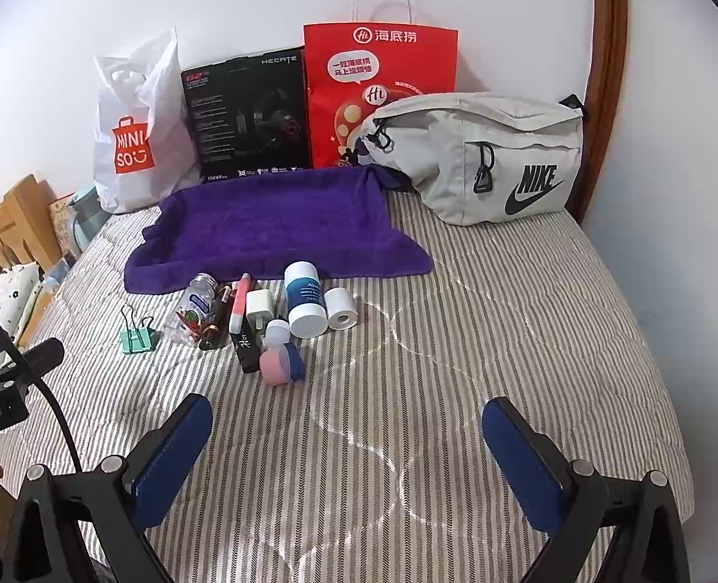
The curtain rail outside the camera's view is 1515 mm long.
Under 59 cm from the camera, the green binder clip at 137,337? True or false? True
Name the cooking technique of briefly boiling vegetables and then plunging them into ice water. Blanching
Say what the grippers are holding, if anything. Nothing; both are empty
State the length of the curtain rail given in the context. 1515 mm
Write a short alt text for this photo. Two robot grippers face a striped bedspread with small items, a purple towel, bags and a black box.
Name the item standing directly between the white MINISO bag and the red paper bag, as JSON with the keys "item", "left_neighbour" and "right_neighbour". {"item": "black box", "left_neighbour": "white MINISO bag", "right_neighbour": "red paper bag"}
